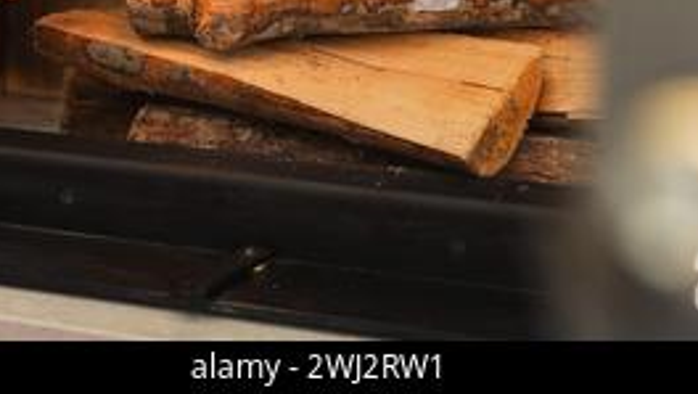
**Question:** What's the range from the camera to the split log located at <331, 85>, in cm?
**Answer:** Roughly 130 cm.

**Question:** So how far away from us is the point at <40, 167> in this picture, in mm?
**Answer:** Roughly 1077 mm from the viewpoint.

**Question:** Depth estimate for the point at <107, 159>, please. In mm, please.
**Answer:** Close to 1066 mm.

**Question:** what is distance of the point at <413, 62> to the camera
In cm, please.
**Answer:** Around 133 cm.

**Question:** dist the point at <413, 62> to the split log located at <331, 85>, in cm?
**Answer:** They're about 6 cm apart.

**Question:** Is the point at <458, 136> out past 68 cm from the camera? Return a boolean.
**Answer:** True

